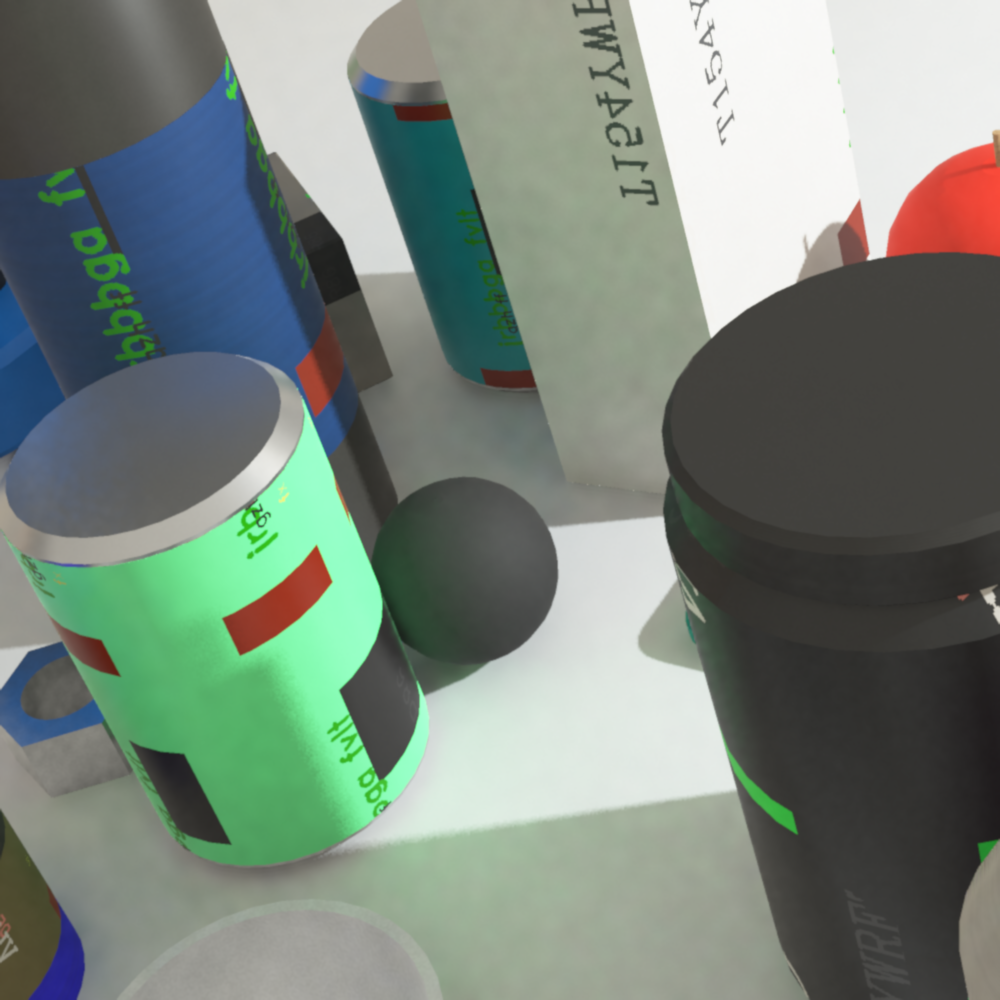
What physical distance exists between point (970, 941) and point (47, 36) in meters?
0.295

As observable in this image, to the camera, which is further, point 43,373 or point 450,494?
point 43,373

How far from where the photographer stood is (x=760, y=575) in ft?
1.087

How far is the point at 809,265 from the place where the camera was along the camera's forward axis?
1.859ft

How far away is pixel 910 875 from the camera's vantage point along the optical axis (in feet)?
1.181

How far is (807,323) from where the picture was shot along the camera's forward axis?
0.364 metres

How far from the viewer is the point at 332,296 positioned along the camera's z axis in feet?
2.047

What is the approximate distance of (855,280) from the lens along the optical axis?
37.0 centimetres

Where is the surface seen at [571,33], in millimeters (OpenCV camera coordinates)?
(17, -110, 472)

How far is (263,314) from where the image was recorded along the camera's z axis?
0.522 metres

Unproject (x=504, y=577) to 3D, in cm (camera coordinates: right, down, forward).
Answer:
(0.1, 1.9, 50.3)

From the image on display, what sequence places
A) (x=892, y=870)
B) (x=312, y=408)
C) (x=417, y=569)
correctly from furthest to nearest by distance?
(x=312, y=408)
(x=417, y=569)
(x=892, y=870)

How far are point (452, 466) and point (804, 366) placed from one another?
0.259 metres

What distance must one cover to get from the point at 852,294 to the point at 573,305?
0.564ft

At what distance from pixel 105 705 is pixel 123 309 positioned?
0.334 feet

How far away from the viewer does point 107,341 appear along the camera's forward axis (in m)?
0.511

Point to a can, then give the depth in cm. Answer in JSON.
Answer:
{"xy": [219, 605], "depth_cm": 44.0}

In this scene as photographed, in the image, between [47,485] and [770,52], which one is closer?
[47,485]
